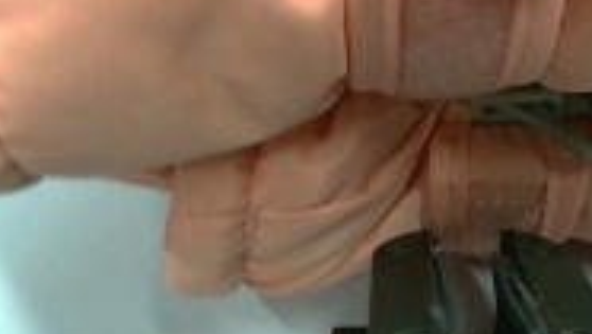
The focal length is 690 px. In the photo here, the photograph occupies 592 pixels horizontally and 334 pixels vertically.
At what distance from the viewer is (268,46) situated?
9.4 cm

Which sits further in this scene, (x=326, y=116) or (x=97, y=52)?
(x=326, y=116)

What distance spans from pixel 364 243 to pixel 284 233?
0.016 m

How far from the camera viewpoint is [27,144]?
0.101m

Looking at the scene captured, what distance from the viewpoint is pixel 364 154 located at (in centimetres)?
11.6

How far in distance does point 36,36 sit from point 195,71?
0.019m

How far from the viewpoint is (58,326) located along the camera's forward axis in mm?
142

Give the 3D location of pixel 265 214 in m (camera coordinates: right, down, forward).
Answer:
(-0.005, 0.008, 0.117)

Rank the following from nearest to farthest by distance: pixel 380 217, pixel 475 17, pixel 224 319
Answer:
1. pixel 475 17
2. pixel 380 217
3. pixel 224 319

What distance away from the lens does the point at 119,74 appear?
95mm

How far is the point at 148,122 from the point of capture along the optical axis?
0.327 ft

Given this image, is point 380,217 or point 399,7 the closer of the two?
point 399,7

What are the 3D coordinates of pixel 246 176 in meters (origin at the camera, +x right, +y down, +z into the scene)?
(-0.008, 0.002, 0.116)

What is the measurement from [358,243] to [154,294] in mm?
52

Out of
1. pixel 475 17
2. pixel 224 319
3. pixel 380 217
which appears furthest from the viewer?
pixel 224 319

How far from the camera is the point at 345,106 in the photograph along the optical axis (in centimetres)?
11.5

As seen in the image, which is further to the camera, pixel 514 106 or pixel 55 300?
pixel 55 300

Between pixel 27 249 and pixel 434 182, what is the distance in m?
0.092

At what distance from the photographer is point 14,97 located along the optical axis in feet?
0.318

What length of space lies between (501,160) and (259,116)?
4.1 cm

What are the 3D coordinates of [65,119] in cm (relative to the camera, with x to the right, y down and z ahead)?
(-3.0, -0.6, 9.8)

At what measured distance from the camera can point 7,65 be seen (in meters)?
0.095
